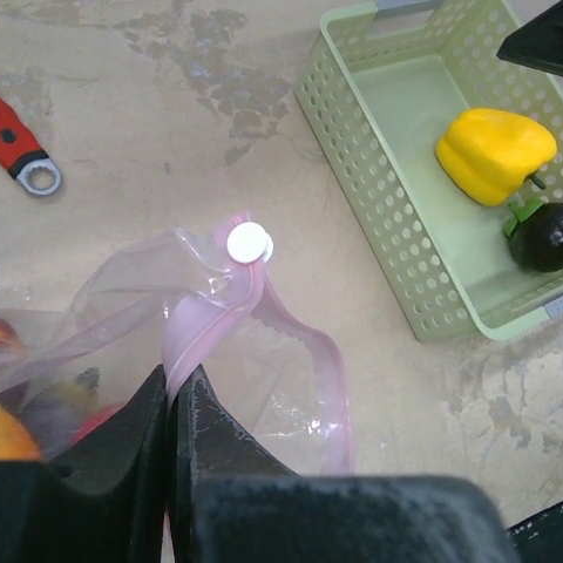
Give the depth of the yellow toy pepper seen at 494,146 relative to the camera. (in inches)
18 in
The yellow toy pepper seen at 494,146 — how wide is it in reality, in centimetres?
10 cm
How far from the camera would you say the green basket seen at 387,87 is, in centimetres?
51 cm
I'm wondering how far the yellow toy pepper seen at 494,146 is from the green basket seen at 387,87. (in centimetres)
12 cm
